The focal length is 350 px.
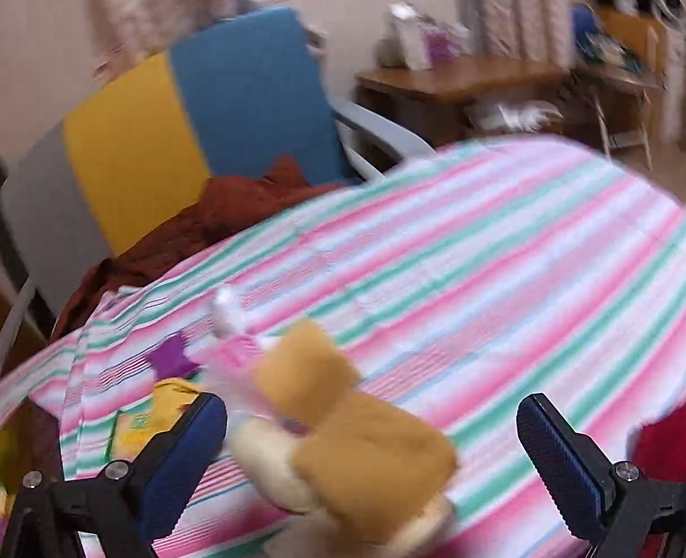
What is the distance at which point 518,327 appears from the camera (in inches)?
10.40

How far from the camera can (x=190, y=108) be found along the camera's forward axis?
785 millimetres

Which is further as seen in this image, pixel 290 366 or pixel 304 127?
pixel 304 127

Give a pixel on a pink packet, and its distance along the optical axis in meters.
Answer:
(236, 355), 0.225 meters

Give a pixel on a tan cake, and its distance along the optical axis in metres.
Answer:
(372, 451), 0.149 metres

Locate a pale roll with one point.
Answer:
(263, 463)

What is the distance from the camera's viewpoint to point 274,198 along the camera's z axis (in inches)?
20.75

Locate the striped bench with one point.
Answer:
(514, 257)

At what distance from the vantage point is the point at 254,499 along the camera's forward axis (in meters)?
0.216

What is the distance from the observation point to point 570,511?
0.060m

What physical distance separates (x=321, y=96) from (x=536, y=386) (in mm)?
887

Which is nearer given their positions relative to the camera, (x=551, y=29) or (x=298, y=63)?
(x=298, y=63)

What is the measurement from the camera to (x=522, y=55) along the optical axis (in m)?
1.014

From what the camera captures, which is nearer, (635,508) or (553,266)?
(635,508)

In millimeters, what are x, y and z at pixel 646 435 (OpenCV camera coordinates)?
(202, 105, 151)

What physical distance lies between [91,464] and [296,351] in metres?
0.286

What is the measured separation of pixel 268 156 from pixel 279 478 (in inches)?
33.53

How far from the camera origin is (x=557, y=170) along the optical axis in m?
0.413

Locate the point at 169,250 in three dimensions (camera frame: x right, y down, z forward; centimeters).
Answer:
(-41.8, -7.0, 76.7)

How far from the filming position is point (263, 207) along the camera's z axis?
48.6 centimetres

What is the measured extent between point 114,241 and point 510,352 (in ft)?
3.369
